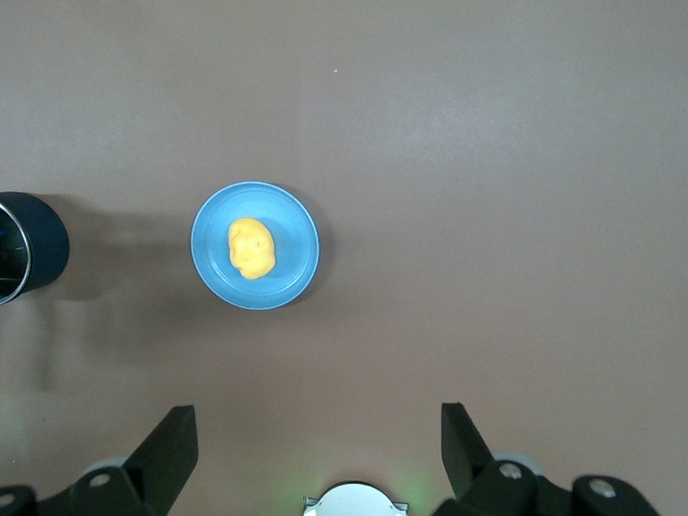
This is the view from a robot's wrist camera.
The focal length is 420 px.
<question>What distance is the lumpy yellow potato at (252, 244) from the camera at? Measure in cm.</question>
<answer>Approximately 59.6 centimeters</answer>
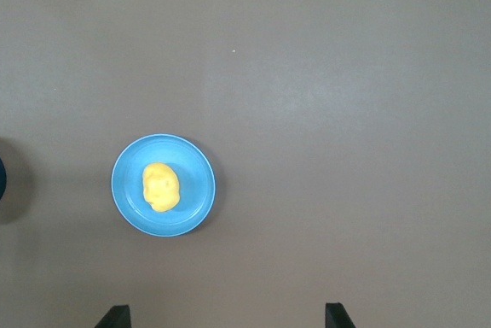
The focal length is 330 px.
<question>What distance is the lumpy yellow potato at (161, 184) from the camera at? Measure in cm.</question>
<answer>Approximately 59.1 centimeters</answer>
